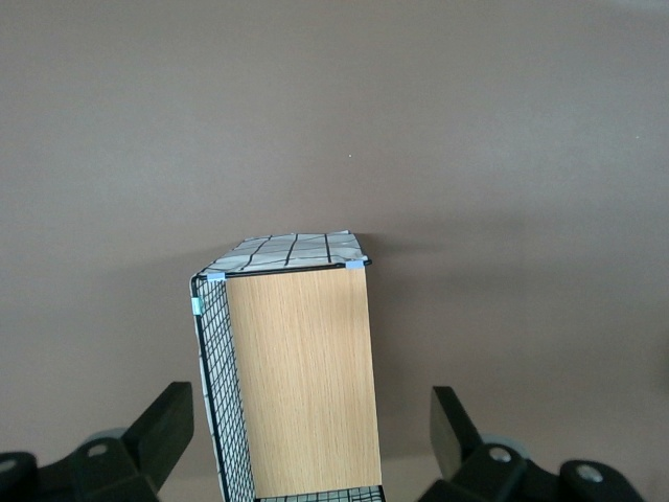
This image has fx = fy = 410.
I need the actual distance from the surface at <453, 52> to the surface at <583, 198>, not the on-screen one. about 278 millimetres
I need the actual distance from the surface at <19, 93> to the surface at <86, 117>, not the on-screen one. about 90 millimetres
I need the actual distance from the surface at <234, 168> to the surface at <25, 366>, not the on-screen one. about 424 millimetres
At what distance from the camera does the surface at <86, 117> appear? about 545 millimetres
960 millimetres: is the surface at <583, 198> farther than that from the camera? no
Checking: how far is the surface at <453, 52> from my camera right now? about 543 millimetres
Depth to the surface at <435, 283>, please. about 594 millimetres
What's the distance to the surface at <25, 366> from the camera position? about 591 millimetres
